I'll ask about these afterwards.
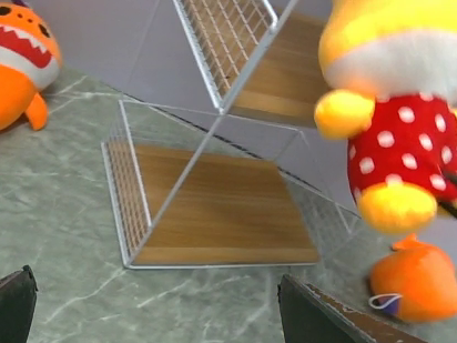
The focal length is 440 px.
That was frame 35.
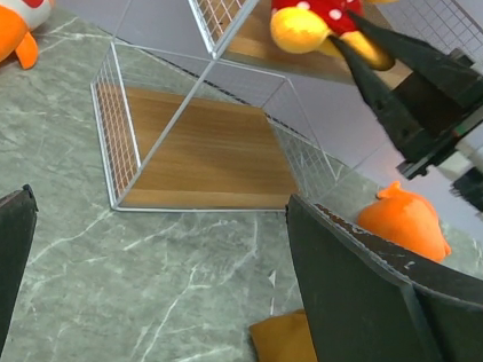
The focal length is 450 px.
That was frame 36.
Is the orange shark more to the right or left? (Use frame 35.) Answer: left
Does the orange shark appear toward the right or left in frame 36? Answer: left
